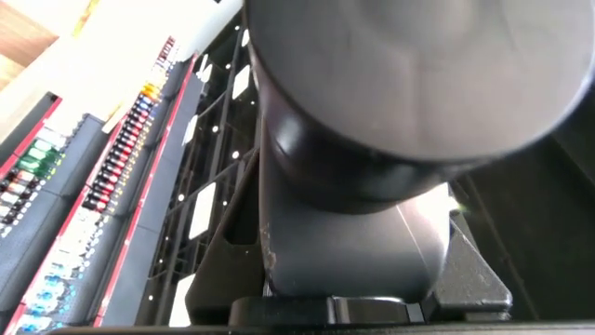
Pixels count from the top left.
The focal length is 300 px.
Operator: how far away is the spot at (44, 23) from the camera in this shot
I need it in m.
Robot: 0.70 m
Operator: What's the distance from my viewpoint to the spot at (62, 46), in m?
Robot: 0.72 m
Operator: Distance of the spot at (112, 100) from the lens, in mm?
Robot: 874 mm
